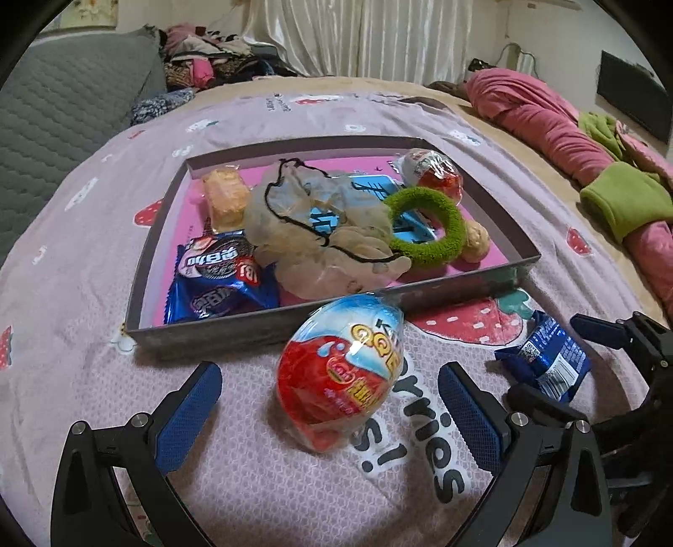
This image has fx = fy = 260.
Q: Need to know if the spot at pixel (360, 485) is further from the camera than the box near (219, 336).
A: No
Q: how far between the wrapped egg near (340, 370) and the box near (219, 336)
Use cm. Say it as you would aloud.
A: Eight centimetres
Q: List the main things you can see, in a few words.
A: Open box, wrapped snacks, fuzzy ring, bedding, curtain, clothes, gripper
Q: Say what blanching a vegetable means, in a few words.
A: Boiling briefly, then cooling in ice water
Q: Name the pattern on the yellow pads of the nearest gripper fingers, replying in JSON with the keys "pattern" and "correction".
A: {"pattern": null, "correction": "The pads on the nearest gripper fingers are blue, not yellow."}
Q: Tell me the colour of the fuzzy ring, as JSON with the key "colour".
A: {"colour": "green"}
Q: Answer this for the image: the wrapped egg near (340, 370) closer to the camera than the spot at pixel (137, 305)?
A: Yes
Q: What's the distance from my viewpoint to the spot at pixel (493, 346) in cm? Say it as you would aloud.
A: Fifteen centimetres
